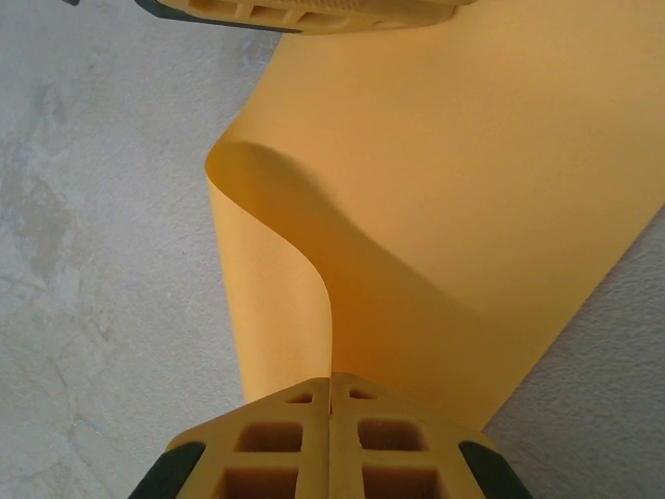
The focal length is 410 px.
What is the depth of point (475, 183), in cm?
8.7
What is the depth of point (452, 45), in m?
0.088
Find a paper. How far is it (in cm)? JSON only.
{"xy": [449, 179], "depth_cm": 9.0}
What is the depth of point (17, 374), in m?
0.204
